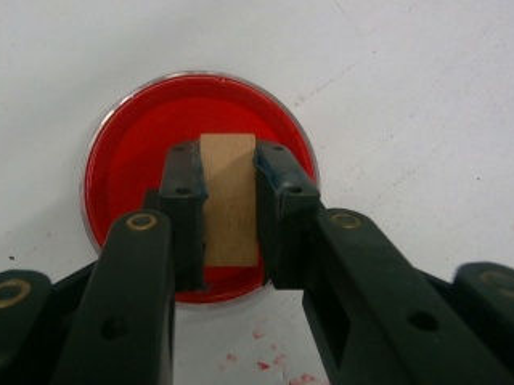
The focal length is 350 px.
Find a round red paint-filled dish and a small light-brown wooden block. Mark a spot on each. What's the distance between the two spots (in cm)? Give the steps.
Round red paint-filled dish: at (188, 105), depth ≈ 12.1 cm
Small light-brown wooden block: at (227, 148), depth ≈ 10.2 cm
Difference across the image ≈ 2.1 cm
Depth difference = 12.1 − 10.2 = 1.9 cm
Total distance = √(difference across the image² + depth difference²) = √(2.1² + 1.9²) = 2.8 cm
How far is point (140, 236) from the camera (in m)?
0.073
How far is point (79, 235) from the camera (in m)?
0.129
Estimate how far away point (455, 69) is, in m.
0.133
